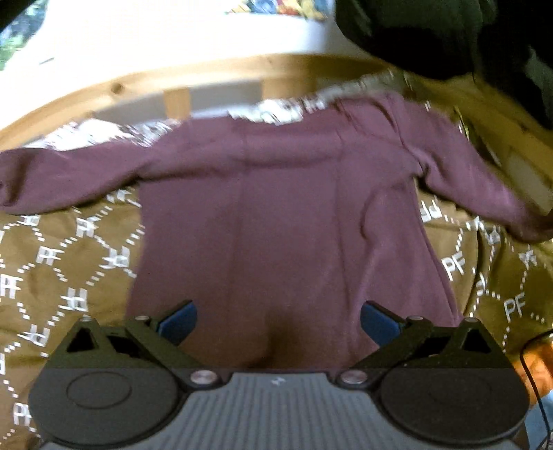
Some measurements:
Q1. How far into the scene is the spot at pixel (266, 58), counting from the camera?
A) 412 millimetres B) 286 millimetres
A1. A) 412 millimetres

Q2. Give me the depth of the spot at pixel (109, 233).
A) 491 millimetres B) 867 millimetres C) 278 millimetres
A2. C) 278 millimetres

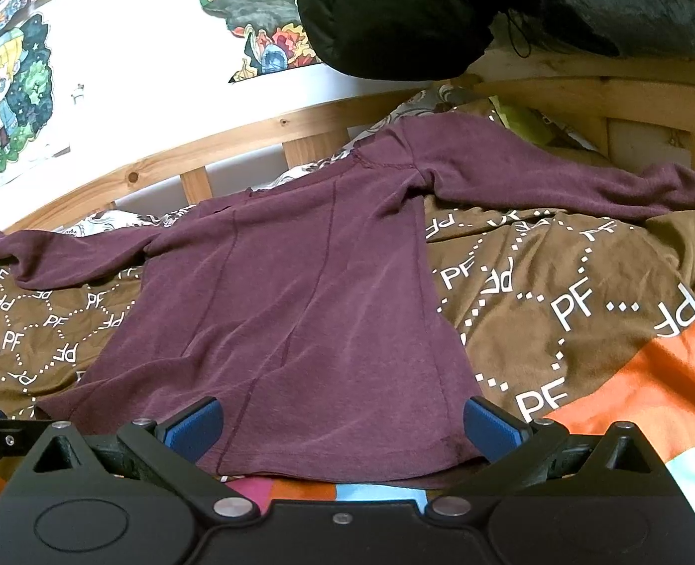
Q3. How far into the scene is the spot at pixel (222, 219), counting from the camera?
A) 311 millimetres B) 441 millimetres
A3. B) 441 millimetres

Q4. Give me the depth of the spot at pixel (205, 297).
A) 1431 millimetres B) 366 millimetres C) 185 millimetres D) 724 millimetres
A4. B) 366 millimetres

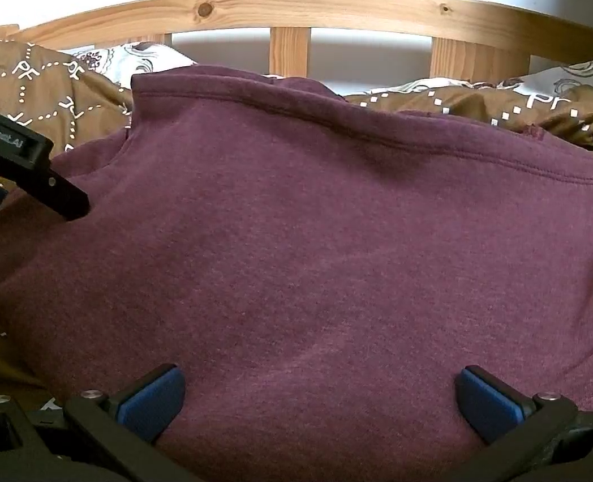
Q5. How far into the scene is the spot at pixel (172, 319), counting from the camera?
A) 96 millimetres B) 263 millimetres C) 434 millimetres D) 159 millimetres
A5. D) 159 millimetres

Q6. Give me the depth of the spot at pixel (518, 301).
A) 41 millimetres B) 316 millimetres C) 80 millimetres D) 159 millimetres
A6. D) 159 millimetres

